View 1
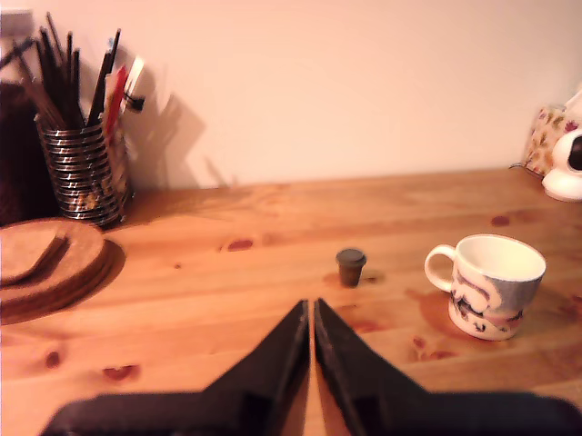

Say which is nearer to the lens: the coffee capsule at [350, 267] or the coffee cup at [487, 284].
The coffee cup
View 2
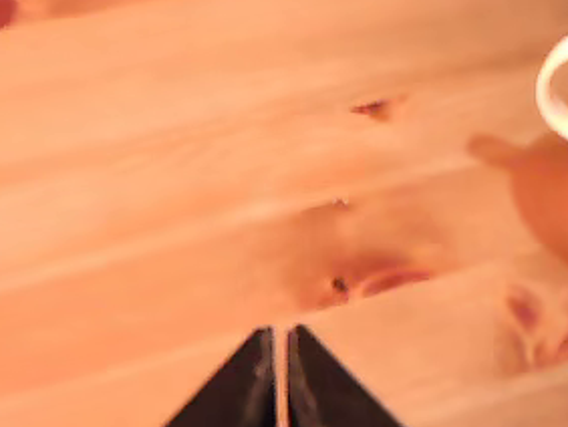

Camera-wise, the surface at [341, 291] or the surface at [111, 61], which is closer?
The surface at [341, 291]
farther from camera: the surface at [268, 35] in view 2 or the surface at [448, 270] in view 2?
The surface at [268, 35] in view 2
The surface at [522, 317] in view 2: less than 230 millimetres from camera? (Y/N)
N
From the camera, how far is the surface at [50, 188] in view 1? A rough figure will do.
629 millimetres
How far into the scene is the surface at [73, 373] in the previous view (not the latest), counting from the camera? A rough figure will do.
383 millimetres
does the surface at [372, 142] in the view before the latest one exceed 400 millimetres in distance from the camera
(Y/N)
Y
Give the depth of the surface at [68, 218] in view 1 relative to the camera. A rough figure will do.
605 millimetres
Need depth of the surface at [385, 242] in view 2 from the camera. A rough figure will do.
360 millimetres
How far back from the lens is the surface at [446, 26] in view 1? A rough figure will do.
691 millimetres
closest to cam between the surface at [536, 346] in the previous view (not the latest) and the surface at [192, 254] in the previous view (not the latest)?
The surface at [536, 346] in the previous view (not the latest)
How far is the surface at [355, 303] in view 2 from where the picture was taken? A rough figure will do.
343 millimetres
